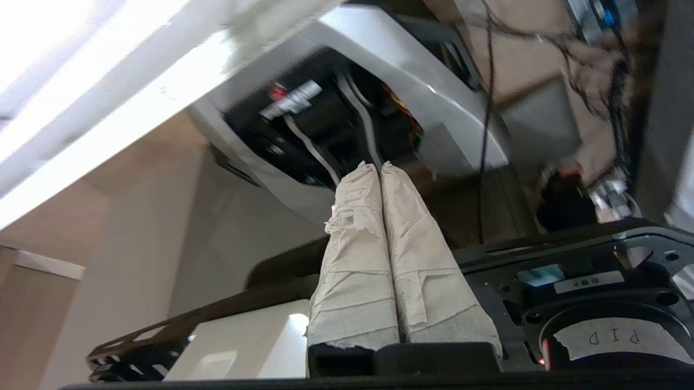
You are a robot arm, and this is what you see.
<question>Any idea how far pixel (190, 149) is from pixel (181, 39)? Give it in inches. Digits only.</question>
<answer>42.1</answer>
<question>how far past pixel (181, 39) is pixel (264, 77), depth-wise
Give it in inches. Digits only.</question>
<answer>17.4</answer>
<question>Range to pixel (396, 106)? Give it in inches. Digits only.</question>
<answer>27.3</answer>
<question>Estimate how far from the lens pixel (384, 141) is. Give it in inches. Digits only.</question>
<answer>29.8</answer>
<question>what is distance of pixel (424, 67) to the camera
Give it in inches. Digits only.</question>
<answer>23.8</answer>
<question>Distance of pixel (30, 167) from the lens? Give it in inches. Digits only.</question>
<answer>8.3</answer>
